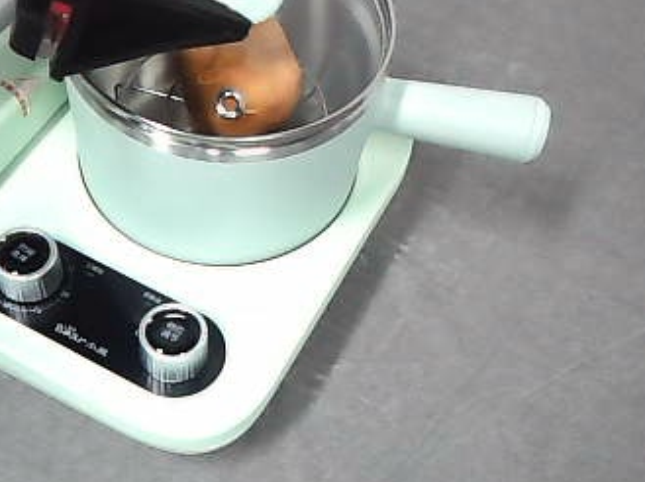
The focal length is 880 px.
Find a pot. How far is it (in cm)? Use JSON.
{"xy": [197, 196], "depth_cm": 40.6}
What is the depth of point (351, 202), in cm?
47.8
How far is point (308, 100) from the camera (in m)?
0.459
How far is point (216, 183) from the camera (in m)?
0.396
